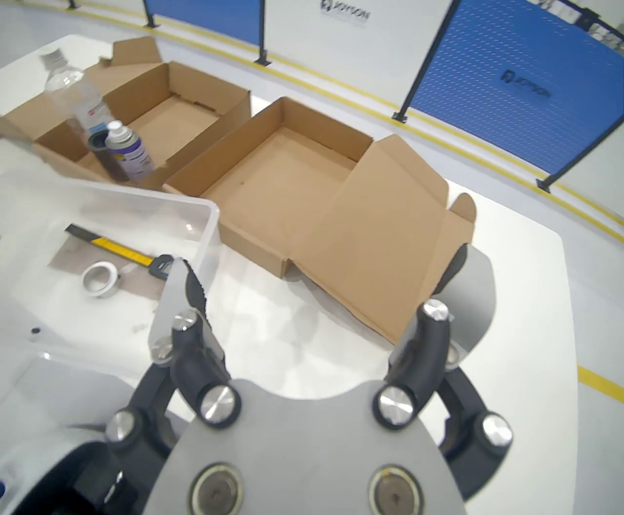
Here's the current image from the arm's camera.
I want to know how far the spot at column 499, row 391 is from the spot at column 498, row 182. Measure in centimetres. Round it. Answer in a sentence.
Answer:
The 3D distance between the spot at column 499, row 391 and the spot at column 498, row 182 comes to 222 cm.
The spot at column 485, row 326 and the spot at column 313, row 213: distance? Measure in centimetres. Round it. Answer in a sentence.
Answer:
Taking depth into account, the spot at column 485, row 326 and the spot at column 313, row 213 are 36 cm apart.
depth from camera for the spot at column 419, row 152
Measure in centimetres. Round it. Answer in a sentence.
Answer:
As far as I can tell, the spot at column 419, row 152 is 195 cm from the camera.
Please identify which of the spot at column 313, row 213 and the spot at column 498, row 182 is nearest the camera. Answer in a sentence.
Answer:
For the spot at column 313, row 213 versus the spot at column 498, row 182, closer to the camera is the spot at column 313, row 213.
depth check: the spot at column 485, row 326 beyond the spot at column 176, row 162?
Answer:
no
Is the spot at column 246, row 58 nearer the camera than the spot at column 499, row 391, or is it the reverse? Answer in a sentence.
Answer:
Of the spot at column 246, row 58 and the spot at column 499, row 391, the shallower in depth is the spot at column 499, row 391.
